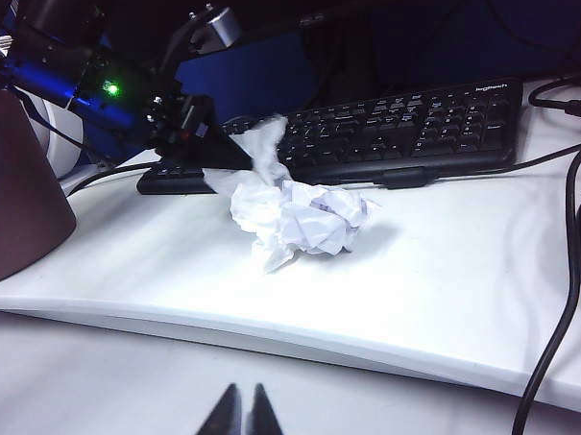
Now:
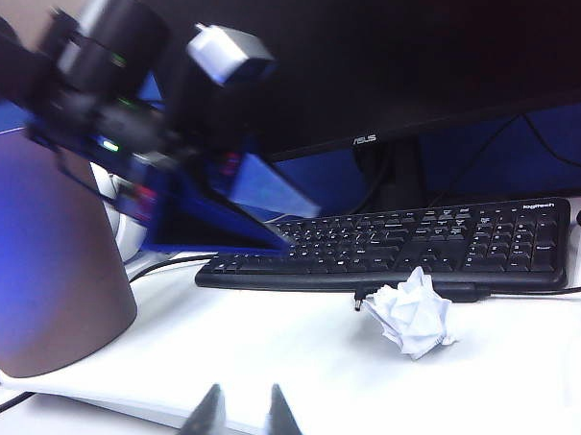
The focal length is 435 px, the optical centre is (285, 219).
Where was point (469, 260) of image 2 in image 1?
[418, 145]
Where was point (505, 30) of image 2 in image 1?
out of view
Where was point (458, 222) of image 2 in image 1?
[409, 109]
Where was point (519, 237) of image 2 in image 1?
[470, 119]
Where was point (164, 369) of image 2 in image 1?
[105, 274]
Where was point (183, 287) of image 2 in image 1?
[125, 196]
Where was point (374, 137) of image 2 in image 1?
[321, 17]
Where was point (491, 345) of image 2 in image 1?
[436, 224]
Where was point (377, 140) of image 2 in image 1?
[325, 19]
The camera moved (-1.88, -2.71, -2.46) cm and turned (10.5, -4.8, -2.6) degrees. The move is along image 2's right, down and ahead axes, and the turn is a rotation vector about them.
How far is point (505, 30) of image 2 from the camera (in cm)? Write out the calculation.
Same point in image 1: out of view, so can't triangulate
Depth ≈ 41.2 cm
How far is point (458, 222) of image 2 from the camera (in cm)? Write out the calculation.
Same point in image 1: (409, 109)
Lens distortion: small
With the camera's turn undone = (409, 109) rotated by (-10.5, 4.8, 2.6) degrees = (449, 196)
Disparity in y = 196 - 222 = -26 px
Pixels from centre = 196 - 219 = -23 px
Depth = (focal length · move down - pixels from centre · move ahead) / disparity = (435 · (-2.71) - (-23) · (-2.46)) / (-26) = (-1178.85 - 56.58) / (-26) = -1235.43 / (-26) = 47.5 cm
